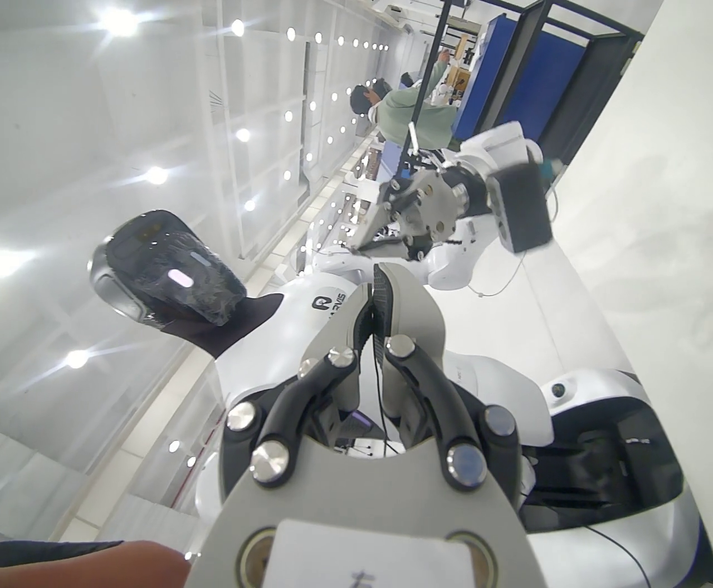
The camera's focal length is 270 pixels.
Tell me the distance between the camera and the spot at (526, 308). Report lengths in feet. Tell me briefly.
Roughly 5.4 feet from the viewpoint.
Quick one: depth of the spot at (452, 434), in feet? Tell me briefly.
Depth: 0.2 feet.
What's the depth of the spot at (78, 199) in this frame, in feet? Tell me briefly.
Approximately 8.3 feet.
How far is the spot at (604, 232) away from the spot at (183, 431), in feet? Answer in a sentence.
I'd say 17.8 feet.
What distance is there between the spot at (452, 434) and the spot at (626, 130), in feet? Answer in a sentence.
I get 2.5 feet.
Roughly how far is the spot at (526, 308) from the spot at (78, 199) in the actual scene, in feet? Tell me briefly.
Around 13.7 feet, point to point.
